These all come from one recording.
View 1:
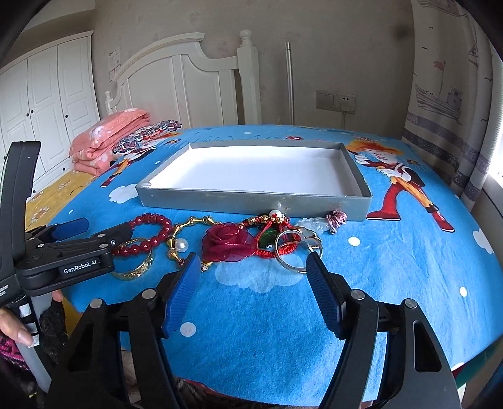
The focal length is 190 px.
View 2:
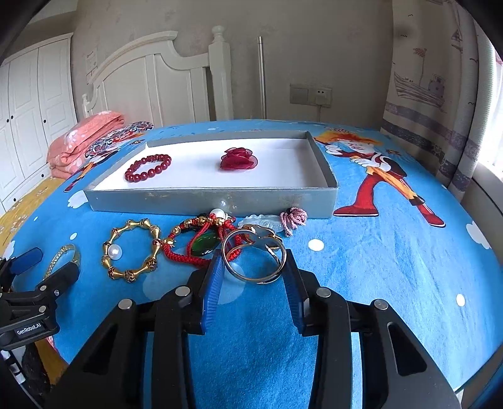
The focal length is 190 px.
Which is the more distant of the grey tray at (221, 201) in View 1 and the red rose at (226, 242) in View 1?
grey tray
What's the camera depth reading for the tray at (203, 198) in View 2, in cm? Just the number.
16.4
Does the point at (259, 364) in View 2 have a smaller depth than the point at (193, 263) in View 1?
Yes
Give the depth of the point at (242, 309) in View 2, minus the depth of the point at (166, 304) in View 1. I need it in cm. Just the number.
3.9
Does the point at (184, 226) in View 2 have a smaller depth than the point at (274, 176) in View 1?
Yes
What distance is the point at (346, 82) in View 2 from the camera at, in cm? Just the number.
59.2
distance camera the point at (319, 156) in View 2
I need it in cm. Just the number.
21.5
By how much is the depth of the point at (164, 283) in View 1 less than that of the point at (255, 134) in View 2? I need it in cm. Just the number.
20.8
